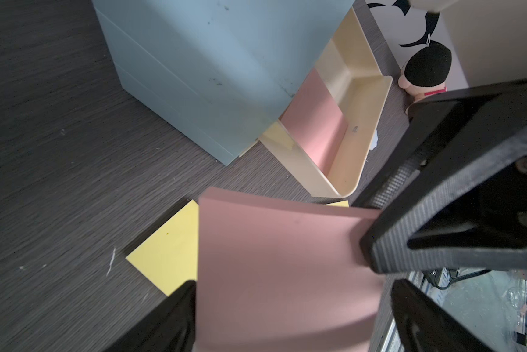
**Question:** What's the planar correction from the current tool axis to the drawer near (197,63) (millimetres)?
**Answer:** 58 mm to the left, 89 mm up

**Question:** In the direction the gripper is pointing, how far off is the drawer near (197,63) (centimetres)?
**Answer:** 8.1 cm

